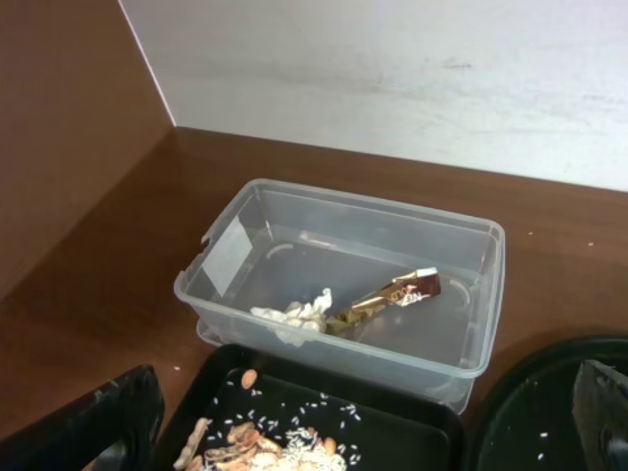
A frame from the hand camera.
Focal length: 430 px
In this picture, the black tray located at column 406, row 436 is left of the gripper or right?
right
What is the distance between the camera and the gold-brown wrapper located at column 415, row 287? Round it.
0.50 m
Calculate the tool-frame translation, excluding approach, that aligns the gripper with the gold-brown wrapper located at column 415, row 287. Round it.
right: 0.05 m, down: 0.20 m
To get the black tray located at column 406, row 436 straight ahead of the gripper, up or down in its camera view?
down
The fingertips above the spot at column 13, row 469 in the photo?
yes
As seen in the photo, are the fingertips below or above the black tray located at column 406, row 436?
above
